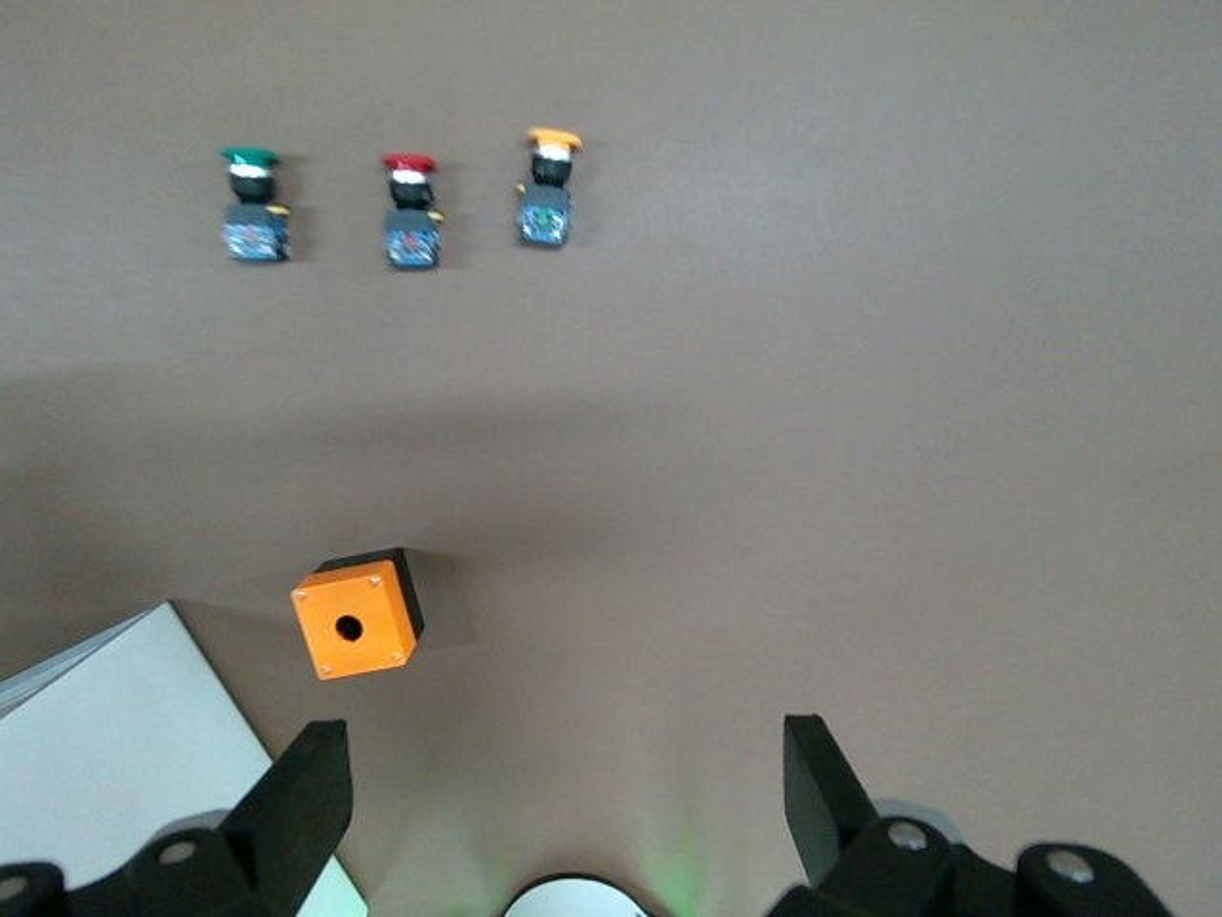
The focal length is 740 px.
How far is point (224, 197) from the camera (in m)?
0.56
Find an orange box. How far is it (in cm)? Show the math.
Location: (358, 610)
Opposite edges: (344, 559), (374, 669)
Size in pixels = √((374 − 344)² + (669 − 559)²) = 114 px
Physical size ≈ 9.4 cm
Distance = focal length × physical size / size in pixels = 740 × 9.4 / 114 = 61.0 cm
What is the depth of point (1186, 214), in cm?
56.3
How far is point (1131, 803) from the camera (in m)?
0.68
